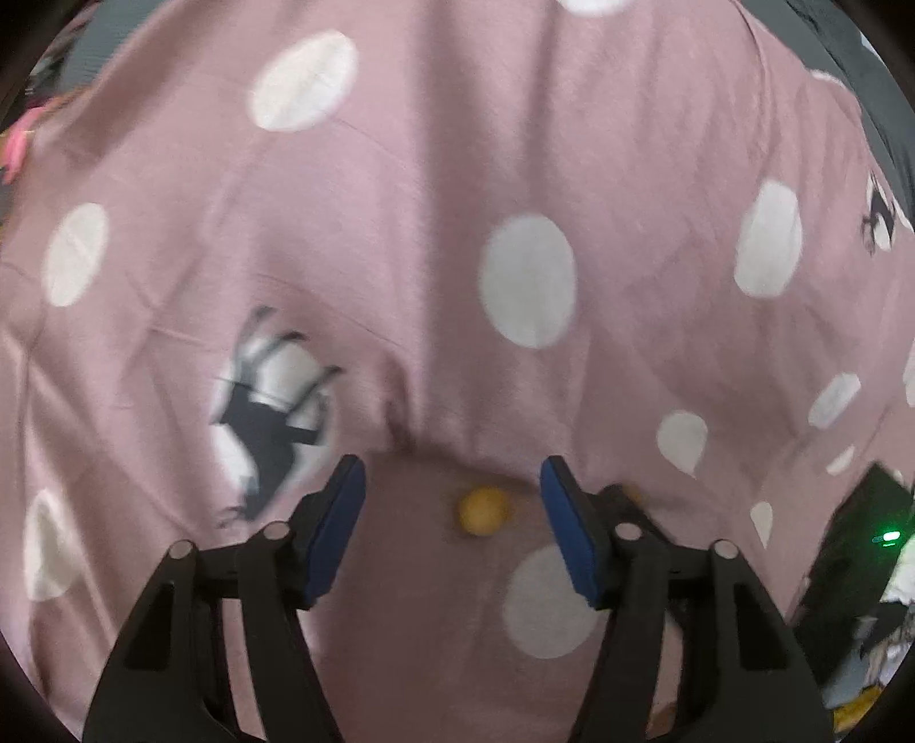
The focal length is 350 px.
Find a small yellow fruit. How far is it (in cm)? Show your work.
Position in the image: (482, 511)
Edge pixels: (454, 510), (512, 510)
Span in the image = 512 − 454 = 58 px
True span ≈ 2.9 cm
Distance = focal length × true span ÷ span in the image = 350 × 2.9 ÷ 58 = 17.5 cm
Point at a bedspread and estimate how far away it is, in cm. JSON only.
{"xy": [401, 200], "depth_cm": 14.0}
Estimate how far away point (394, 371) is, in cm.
15.7
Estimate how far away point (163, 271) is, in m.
0.134
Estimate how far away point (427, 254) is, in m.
0.141
